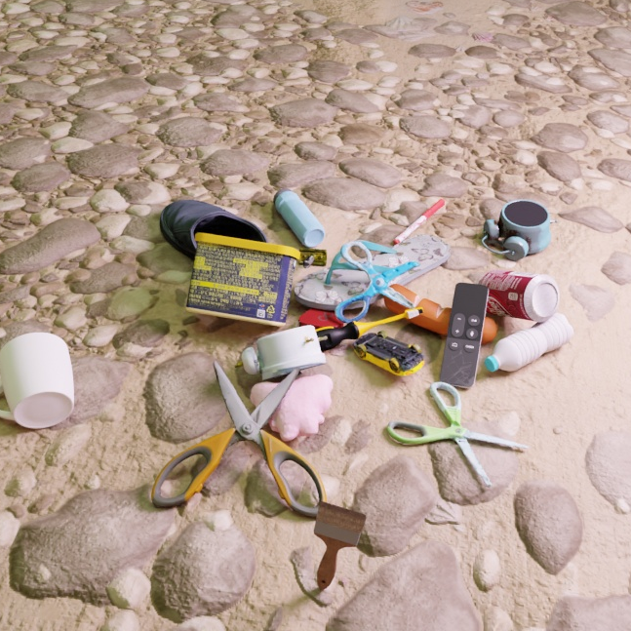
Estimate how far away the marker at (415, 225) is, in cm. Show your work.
Opposite edges: (392, 245), (445, 200)
Real size across the line of sight ≈ 11.0 cm
Size in the image = √((445 − 392)² + (245 − 200)²) = 70 px
Focal length ≈ 890 px
Distance = focal length × real size / size in the image = 890 × 11.0 / 70 = 139.9 cm
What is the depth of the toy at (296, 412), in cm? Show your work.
Opposite edges: (250, 399), (331, 399)
Real size across the line of sight ≈ 9.8 cm
Size in the image = 331 − 250 = 81 px
Distance = focal length × real size / size in the image = 890 × 9.8 / 81 = 107.7 cm
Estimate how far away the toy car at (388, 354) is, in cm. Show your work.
Opposite edges: (355, 340), (422, 367)
Real size across the line of sight ≈ 9.5 cm
Size in the image = √((422 − 355)² + (367 − 340)²) = 72 px
Distance = focal length × real size / size in the image = 890 × 9.5 / 72 = 117.4 cm
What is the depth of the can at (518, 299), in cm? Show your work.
Opposite edges: (478, 282), (559, 291)
Real size across the line of sight ≈ 11.0 cm
Size in the image = √((559 − 478)² + (291 − 282)²) = 81 px
Distance = focal length × real size / size in the image = 890 × 11.0 / 81 = 120.9 cm
